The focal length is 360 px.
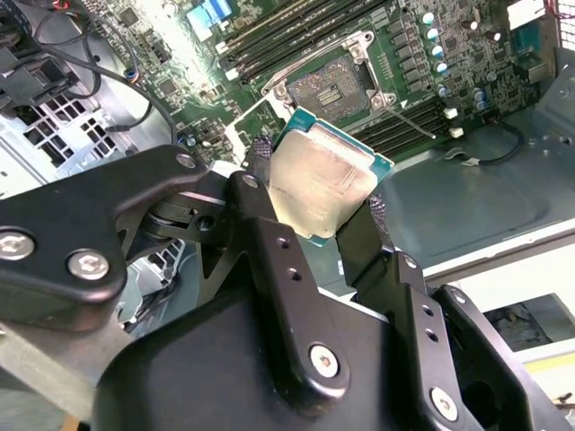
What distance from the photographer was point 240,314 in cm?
7.2

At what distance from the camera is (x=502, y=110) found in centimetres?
31.4

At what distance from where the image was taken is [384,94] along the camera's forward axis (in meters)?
0.31

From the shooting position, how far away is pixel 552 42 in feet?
0.84

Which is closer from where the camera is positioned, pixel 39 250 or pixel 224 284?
pixel 39 250

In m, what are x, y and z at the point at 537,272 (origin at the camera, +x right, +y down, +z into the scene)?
(0.159, 0.037, 0.222)

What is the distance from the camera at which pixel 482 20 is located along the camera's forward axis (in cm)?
27.3

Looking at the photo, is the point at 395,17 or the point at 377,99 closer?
the point at 395,17

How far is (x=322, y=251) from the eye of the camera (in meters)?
0.30

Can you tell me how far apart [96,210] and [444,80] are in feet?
1.00

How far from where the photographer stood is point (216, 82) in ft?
1.01

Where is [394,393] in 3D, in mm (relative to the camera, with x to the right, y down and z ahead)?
(23, 37, 73)

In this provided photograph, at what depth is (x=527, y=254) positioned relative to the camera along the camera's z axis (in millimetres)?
216

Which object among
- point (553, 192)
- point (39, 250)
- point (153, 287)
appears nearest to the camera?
point (39, 250)

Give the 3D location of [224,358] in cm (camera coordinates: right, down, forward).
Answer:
(-1.1, 2.5, 6.2)

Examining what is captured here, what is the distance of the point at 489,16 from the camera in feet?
0.89

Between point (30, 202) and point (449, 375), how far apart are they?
0.09m

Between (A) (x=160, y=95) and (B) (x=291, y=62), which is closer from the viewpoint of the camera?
(B) (x=291, y=62)

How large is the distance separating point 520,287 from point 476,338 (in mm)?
172

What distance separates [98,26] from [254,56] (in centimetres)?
12.8

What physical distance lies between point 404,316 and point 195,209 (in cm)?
6.5

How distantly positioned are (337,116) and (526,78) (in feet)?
0.50

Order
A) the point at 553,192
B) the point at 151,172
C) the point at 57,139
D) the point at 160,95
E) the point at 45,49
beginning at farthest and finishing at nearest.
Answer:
the point at 160,95 > the point at 57,139 > the point at 45,49 > the point at 553,192 > the point at 151,172
